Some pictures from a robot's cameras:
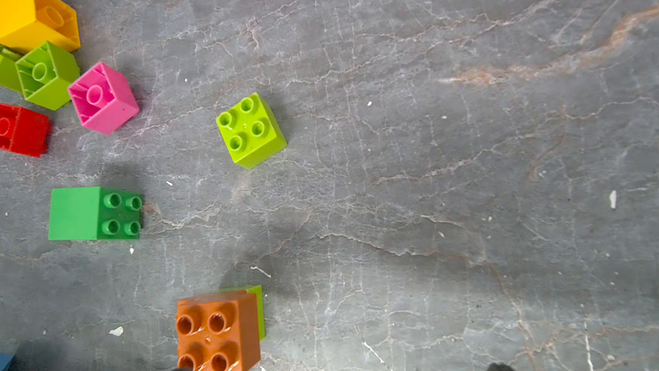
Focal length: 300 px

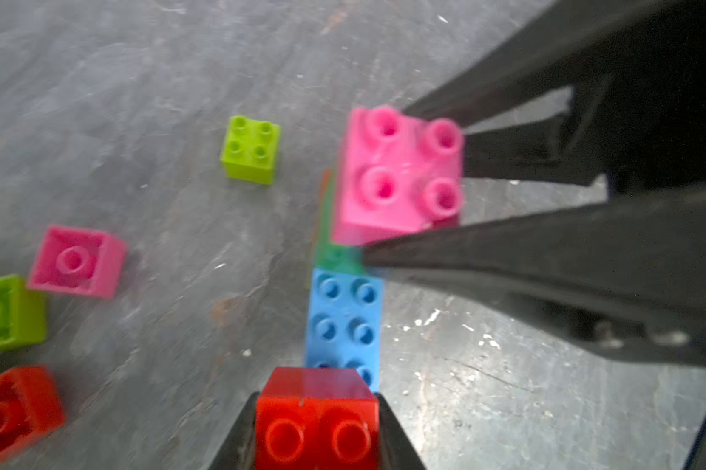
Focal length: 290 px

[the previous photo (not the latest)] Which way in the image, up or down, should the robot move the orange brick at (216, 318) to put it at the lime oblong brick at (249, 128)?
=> up
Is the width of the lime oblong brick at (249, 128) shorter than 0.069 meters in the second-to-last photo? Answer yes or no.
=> Yes.
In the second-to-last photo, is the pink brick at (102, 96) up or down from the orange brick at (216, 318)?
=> up
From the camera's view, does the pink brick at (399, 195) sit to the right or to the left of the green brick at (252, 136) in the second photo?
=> right
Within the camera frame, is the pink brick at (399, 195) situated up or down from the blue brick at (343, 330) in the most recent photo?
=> up
